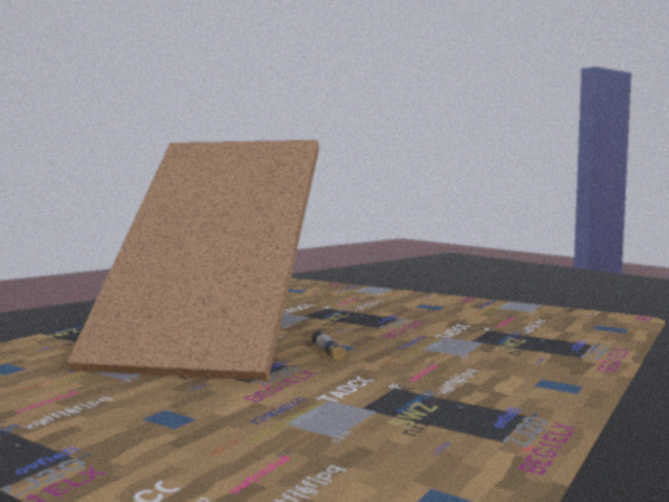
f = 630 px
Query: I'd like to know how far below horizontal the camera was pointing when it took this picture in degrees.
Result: 7
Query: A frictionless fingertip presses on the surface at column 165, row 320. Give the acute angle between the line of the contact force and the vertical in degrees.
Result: 41
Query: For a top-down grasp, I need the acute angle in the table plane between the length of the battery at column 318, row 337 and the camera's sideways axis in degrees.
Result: 70
